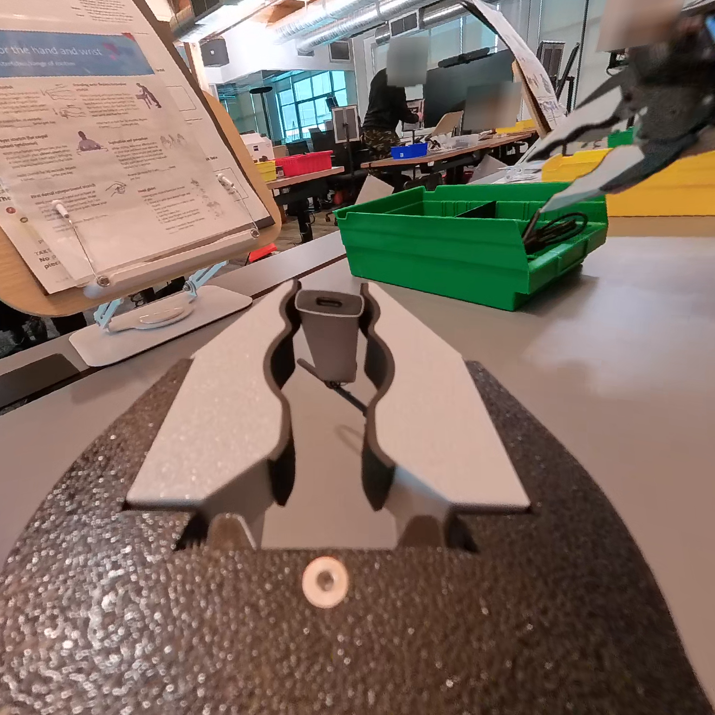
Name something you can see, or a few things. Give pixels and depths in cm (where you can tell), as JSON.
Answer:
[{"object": "black divider", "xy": [478, 210]}, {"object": "small grey adapter", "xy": [329, 333], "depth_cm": 12.4}, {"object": "grey table", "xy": [607, 411], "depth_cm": 27.9}, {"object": "yellow bin", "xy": [679, 184], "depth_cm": 64.7}, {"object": "green bin", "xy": [428, 261], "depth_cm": 46.2}]

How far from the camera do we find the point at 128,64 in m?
0.401

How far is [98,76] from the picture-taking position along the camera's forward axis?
0.376m

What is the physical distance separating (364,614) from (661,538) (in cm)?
21.5

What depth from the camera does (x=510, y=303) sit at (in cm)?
41.5

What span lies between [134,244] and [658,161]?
0.501 m

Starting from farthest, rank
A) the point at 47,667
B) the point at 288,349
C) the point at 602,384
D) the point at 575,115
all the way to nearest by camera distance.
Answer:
the point at 575,115 → the point at 602,384 → the point at 288,349 → the point at 47,667

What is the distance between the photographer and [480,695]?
0.151 ft

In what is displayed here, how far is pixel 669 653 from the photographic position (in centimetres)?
5.4

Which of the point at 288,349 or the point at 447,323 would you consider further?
the point at 447,323

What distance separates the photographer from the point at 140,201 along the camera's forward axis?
383 millimetres

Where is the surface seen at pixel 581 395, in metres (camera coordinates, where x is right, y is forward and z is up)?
(0.163, 0.295, -0.023)

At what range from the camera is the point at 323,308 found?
0.409 ft

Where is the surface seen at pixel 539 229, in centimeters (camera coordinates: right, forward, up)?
(23.0, 48.5, 17.1)

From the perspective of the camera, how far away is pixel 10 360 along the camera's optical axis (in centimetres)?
45.8

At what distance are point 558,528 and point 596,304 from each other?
0.422m

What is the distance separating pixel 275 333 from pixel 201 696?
0.075 metres

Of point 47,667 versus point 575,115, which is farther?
point 575,115
